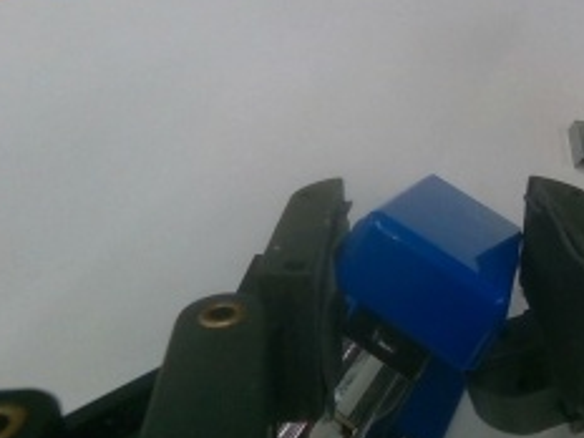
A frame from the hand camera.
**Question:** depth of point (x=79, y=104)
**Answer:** about 22.8 centimeters

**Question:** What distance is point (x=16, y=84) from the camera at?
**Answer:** about 23.2 centimeters

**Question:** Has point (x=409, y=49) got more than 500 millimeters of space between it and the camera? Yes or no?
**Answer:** no

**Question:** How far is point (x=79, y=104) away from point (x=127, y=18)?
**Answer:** about 5.7 centimeters

